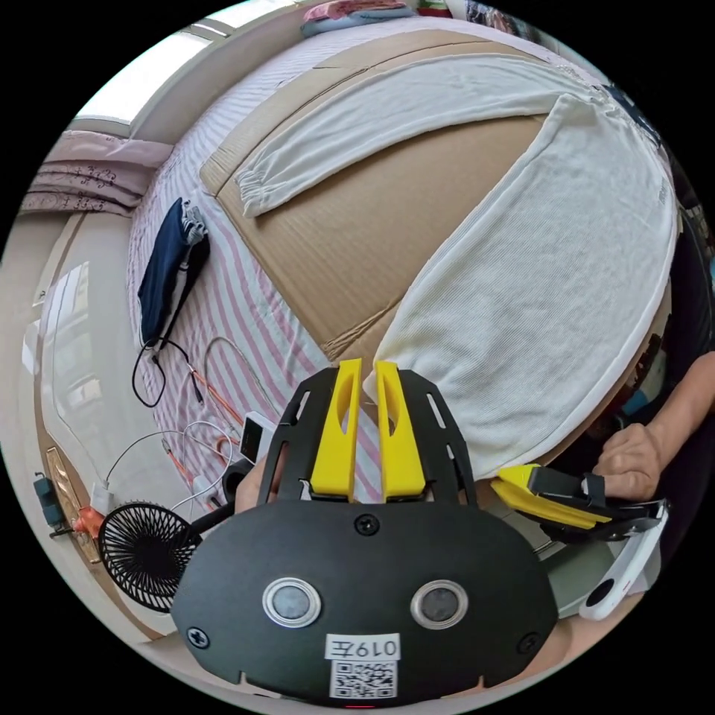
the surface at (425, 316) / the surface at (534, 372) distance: 16.2 centimetres
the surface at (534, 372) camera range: 21.4 centimetres
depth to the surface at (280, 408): 38.0 centimetres
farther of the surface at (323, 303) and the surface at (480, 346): the surface at (323, 303)
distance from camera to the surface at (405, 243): 26.1 centimetres
